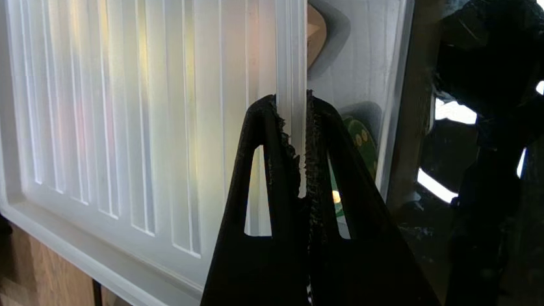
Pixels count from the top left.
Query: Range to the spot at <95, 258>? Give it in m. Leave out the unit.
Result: 0.219
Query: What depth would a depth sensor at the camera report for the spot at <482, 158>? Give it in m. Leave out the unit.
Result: 0.246
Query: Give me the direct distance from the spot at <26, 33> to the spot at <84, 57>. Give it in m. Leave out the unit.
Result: 0.065
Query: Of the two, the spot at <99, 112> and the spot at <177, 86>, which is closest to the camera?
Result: spot at <177, 86>
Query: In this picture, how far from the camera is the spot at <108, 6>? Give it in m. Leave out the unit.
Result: 0.203
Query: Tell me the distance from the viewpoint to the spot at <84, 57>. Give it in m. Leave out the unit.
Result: 0.223
